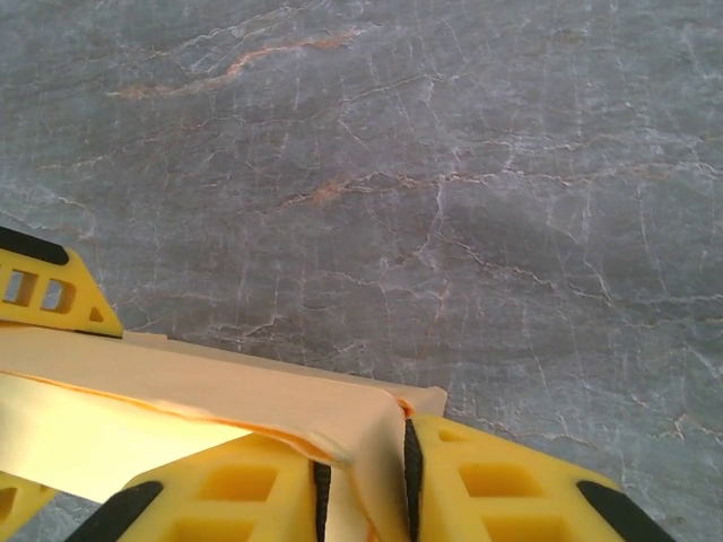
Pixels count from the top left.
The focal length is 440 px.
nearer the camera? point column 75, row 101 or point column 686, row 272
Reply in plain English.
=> Comparing point column 75, row 101 and point column 686, row 272, the smaller distance from the camera belongs to point column 686, row 272.
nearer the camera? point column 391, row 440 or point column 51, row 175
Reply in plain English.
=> Comparing point column 391, row 440 and point column 51, row 175, the smaller distance from the camera belongs to point column 391, row 440.
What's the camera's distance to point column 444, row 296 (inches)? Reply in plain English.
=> By my estimate, point column 444, row 296 is 8.4 in from the camera.
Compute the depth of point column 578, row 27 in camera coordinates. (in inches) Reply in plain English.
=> In camera coordinates, point column 578, row 27 has a depth of 9.1 in.
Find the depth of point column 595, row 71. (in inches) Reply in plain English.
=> Point column 595, row 71 is at a depth of 8.8 in.
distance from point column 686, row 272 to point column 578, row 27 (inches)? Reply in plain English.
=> In the real scene, point column 686, row 272 and point column 578, row 27 are separated by 5.5 in, point to point.
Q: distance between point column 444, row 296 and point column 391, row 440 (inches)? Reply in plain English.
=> Taking depth into account, point column 444, row 296 and point column 391, row 440 are 5.1 in apart.
